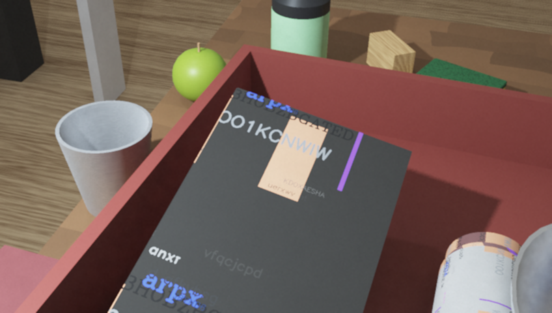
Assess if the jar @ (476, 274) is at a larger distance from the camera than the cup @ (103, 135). No
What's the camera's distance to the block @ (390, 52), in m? 0.733
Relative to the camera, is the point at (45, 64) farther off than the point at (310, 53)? Yes
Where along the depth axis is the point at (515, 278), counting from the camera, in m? 0.378
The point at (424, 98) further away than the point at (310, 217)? Yes
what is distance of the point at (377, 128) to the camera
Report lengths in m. 0.656
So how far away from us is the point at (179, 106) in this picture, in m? 0.703
